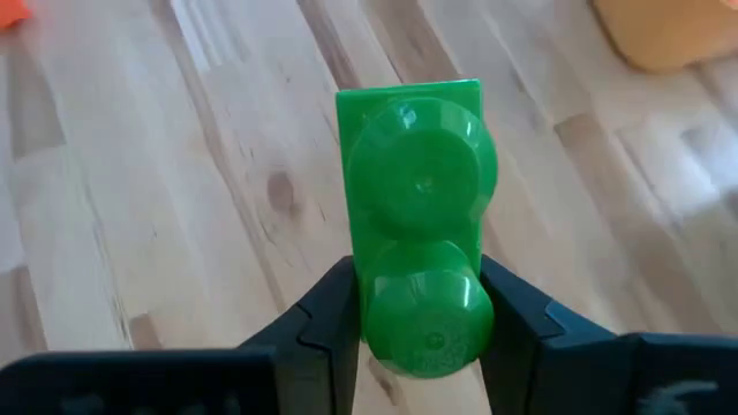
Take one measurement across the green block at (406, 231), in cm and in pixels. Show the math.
Real span ~ 2.9 cm
Endpoints: (351, 238), (480, 224)
Span in the image = sqrt((480 - 351)**2 + (238 - 224)**2) = 130 px
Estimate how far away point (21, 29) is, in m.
0.26
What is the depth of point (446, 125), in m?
0.07
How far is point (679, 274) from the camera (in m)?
0.25
